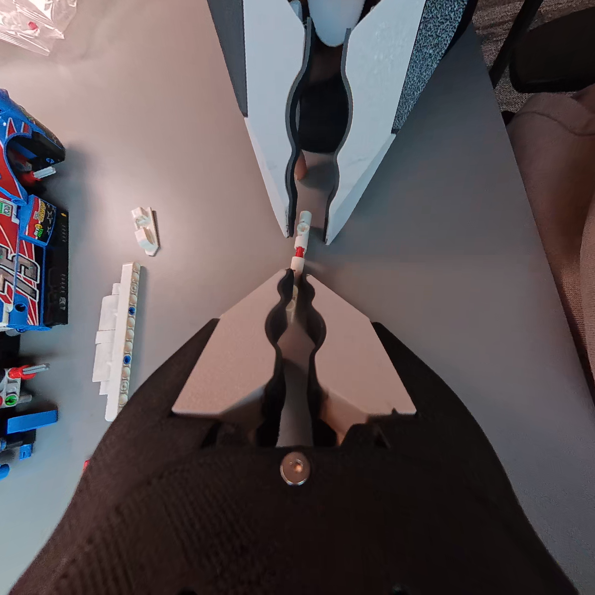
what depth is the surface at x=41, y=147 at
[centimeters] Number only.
20.6
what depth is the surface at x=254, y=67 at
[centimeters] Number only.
10.5
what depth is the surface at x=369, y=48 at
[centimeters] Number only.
9.6
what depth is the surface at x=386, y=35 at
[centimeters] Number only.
9.4
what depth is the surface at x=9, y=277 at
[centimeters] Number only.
16.2
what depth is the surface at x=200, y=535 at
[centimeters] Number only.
4.2
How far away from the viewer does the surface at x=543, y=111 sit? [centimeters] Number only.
19.4
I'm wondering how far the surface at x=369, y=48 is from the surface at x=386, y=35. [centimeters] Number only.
0.7
